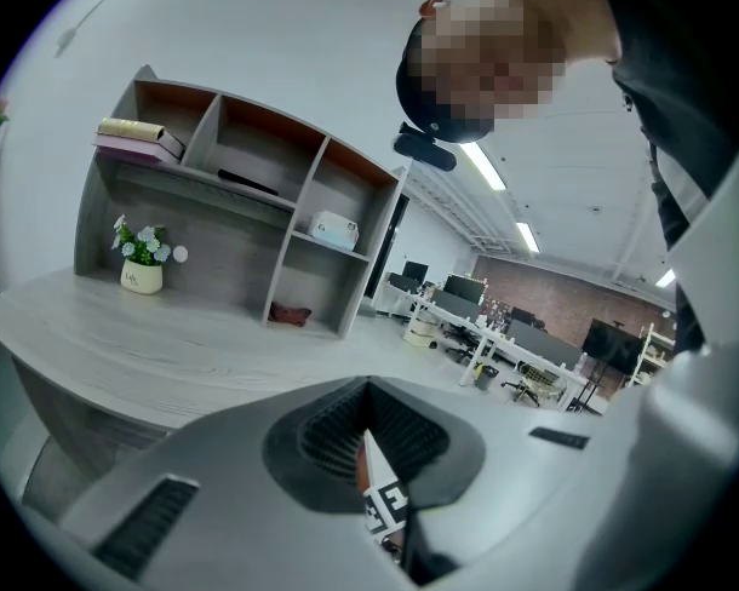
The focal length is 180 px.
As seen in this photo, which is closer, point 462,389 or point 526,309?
point 462,389

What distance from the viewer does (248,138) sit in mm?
348

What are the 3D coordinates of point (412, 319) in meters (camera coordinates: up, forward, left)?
(-0.385, 2.908, -0.698)

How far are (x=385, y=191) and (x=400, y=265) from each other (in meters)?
3.310

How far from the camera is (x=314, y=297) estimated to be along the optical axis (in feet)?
1.962

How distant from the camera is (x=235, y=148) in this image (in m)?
0.341

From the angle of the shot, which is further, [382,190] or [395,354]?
[395,354]

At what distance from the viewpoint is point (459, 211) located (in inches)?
136.04

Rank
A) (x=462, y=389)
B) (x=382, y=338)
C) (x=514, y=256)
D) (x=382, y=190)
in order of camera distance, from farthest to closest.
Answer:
(x=514, y=256)
(x=382, y=338)
(x=462, y=389)
(x=382, y=190)

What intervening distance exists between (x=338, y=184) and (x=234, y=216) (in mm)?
326

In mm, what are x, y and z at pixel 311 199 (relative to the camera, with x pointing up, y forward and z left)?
(291, 495, 173)

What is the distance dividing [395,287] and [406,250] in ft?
3.077

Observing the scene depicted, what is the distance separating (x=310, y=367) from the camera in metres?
0.365

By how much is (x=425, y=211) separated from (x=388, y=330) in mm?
2659

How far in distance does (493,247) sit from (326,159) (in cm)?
520.1

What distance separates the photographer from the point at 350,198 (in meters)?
0.550

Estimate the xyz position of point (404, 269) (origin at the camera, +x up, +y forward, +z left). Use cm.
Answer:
(50.0, 344.2, -66.4)

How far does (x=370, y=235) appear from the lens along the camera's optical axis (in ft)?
1.834

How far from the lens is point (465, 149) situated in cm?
135.5

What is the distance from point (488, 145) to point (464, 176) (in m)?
0.754

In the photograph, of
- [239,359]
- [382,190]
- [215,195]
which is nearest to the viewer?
[239,359]

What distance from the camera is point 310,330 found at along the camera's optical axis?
537 mm
